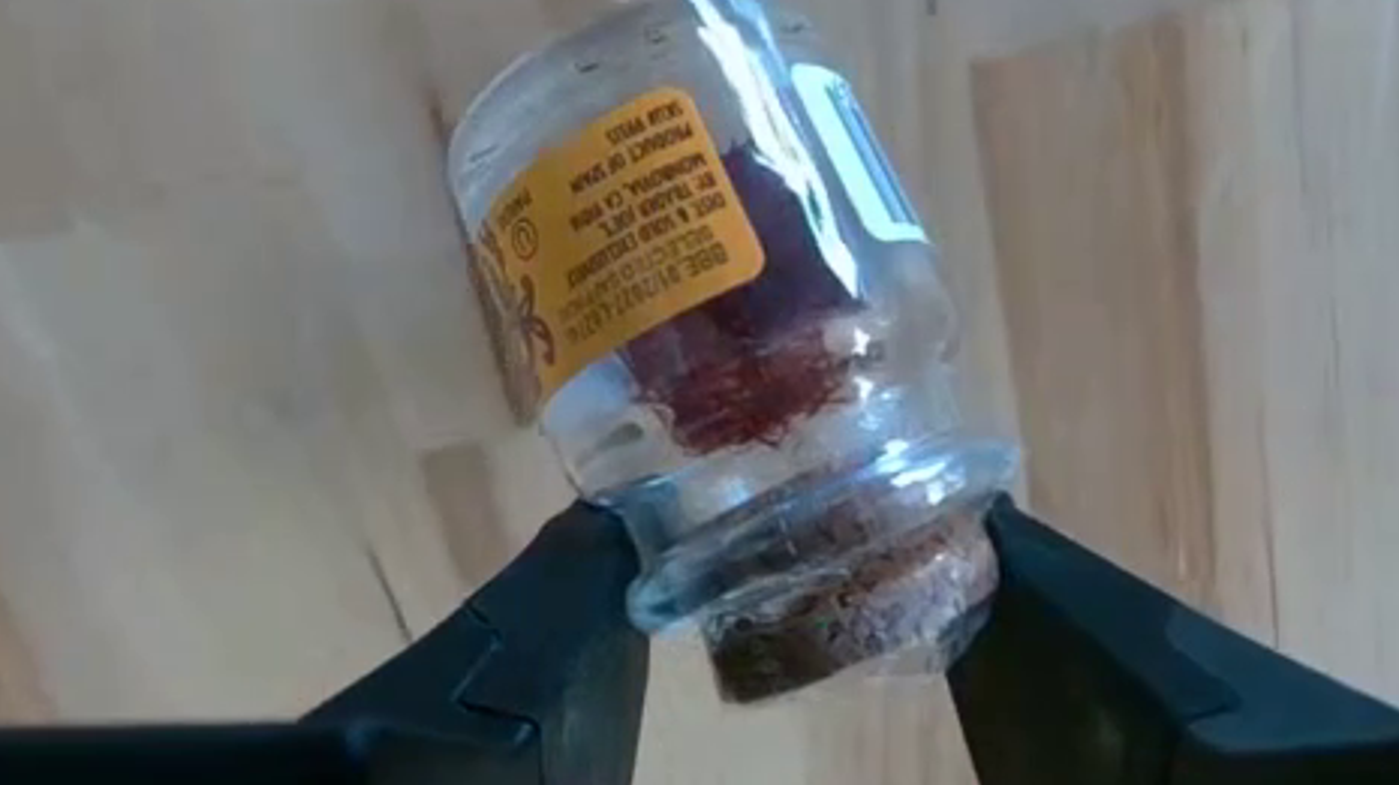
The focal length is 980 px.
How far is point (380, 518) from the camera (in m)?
0.140
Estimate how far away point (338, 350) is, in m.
0.133
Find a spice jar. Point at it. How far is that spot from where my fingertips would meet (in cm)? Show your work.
Where the fingertips would meet: pixel (795, 522), depth ≈ 10.9 cm
Spice jar: pixel (705, 260), depth ≈ 8.4 cm
Ahead = object depth − fingertip depth = 8.4 − 10.9 = -2.5 cm
Right of the fingertips ≈ -1.0 cm
Down from the fingertips ≈ -2.7 cm
Straight-line distance = √(ahead² + right² + down²) = √((-2.5)² + (-1.0)² + (-2.7)²) = 3.8 cm
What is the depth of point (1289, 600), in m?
0.161
